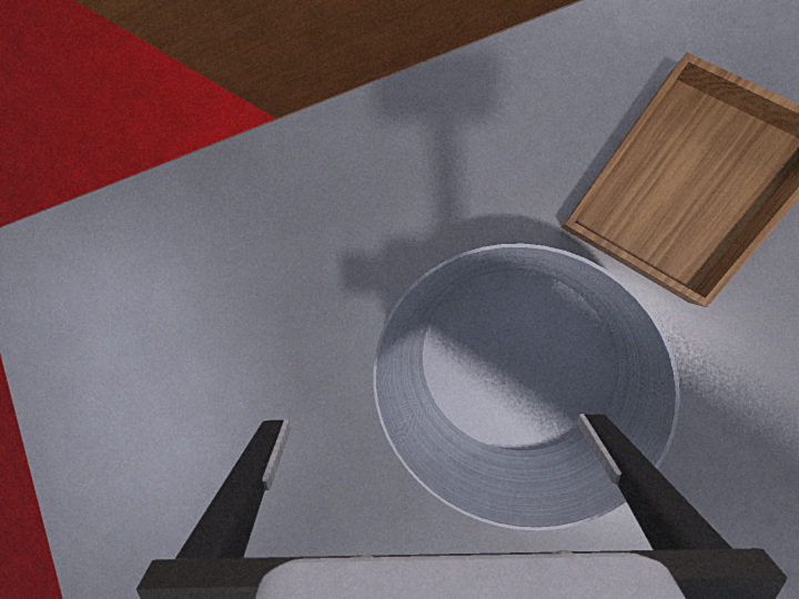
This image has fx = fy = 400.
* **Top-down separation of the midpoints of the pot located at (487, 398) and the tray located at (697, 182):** 12 centimeters
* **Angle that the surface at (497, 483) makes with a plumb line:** 14 deg
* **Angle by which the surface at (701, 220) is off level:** 0 deg
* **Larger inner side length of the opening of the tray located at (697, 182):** 8 centimeters
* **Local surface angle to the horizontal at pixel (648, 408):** 79 deg
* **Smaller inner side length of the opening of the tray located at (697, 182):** 7 centimeters
